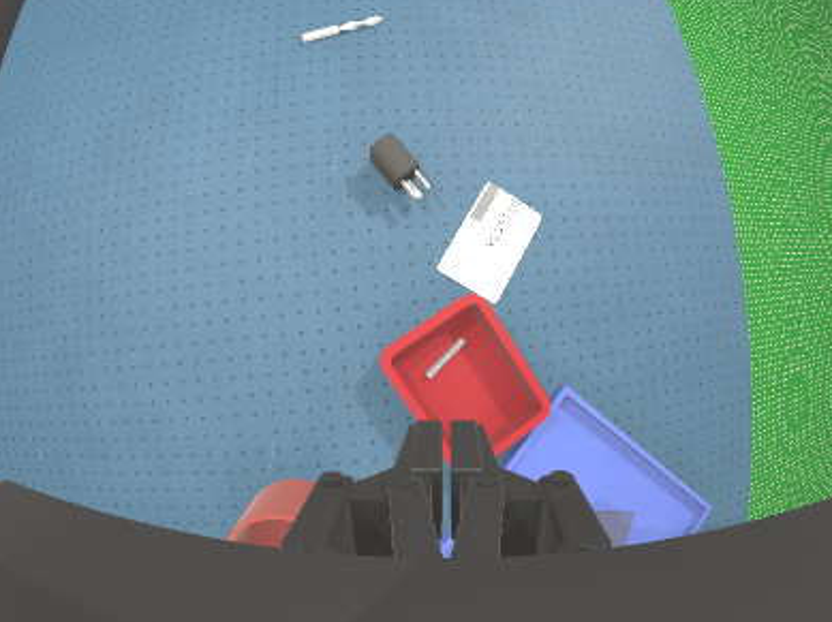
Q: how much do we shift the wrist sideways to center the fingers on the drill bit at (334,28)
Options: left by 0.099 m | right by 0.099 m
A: left by 0.099 m
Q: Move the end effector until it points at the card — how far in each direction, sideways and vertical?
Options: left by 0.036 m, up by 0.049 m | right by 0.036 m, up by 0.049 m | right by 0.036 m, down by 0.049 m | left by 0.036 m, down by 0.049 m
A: right by 0.036 m, up by 0.049 m
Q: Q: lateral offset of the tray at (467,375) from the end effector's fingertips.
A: Right by 0.016 m
